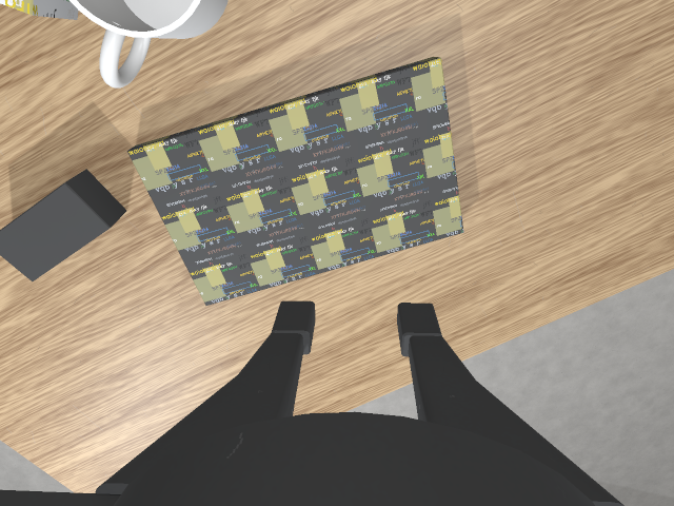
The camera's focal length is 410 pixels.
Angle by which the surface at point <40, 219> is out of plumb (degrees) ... 90
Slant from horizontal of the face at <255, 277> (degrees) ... 0
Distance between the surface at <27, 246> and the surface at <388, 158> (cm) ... 29.5
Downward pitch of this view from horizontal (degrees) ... 62
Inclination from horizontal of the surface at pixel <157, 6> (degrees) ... 0
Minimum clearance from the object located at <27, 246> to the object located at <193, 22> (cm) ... 8.7
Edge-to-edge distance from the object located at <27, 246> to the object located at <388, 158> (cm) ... 3.3
